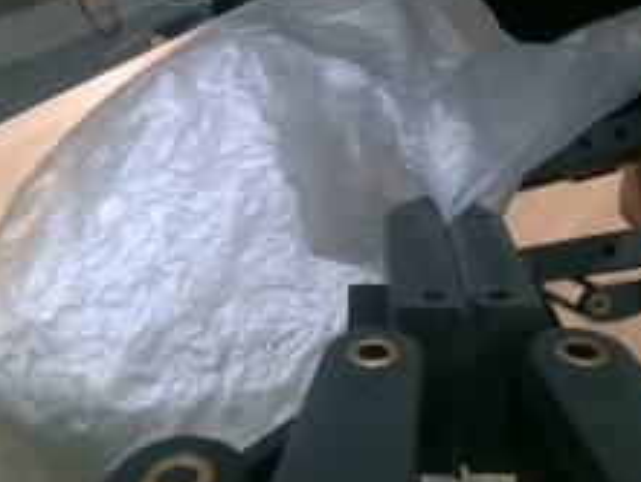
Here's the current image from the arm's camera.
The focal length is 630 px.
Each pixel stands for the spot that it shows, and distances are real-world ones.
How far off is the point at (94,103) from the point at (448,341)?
Approximately 465 mm
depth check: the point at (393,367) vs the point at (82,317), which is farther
The point at (82,317)
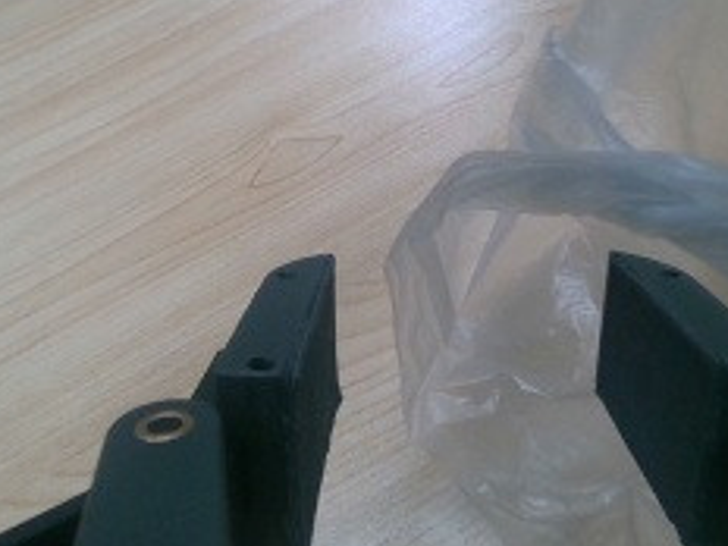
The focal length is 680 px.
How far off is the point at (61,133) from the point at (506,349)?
Approximately 167 mm
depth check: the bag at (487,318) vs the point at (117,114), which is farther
The point at (117,114)
